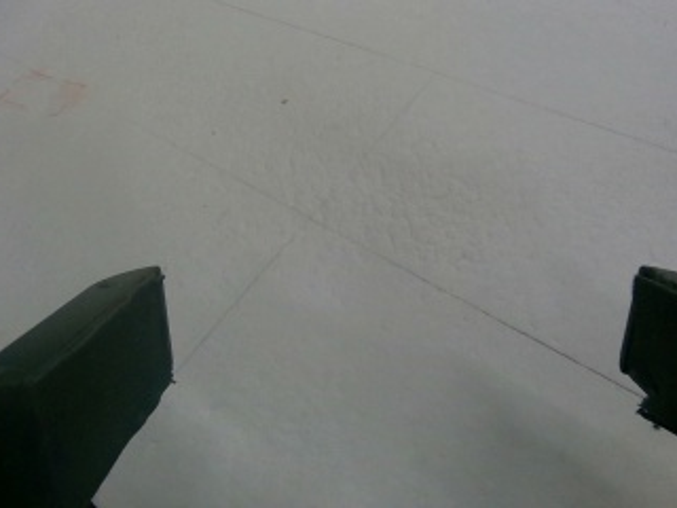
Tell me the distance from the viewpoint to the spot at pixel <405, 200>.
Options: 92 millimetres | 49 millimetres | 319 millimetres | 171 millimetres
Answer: 171 millimetres
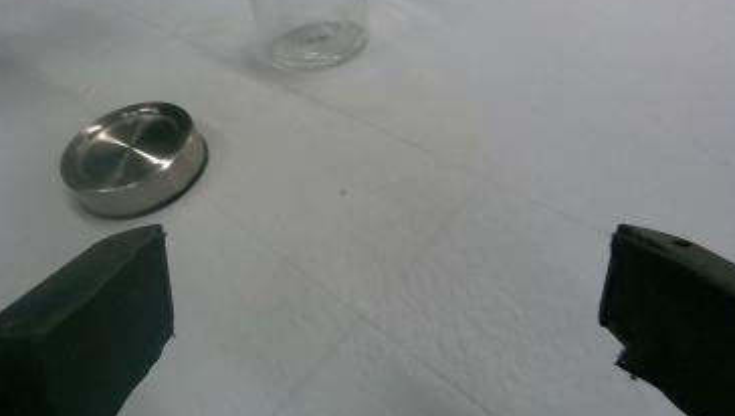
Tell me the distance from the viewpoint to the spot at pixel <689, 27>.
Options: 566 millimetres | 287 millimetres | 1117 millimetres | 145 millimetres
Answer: 287 millimetres
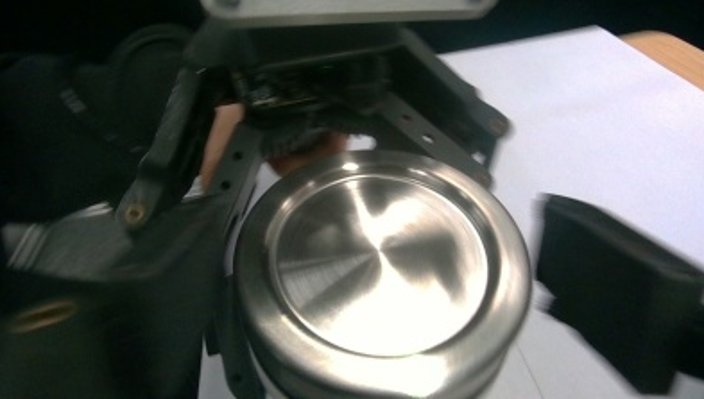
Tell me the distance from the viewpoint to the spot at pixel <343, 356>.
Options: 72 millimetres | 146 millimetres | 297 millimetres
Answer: 72 millimetres
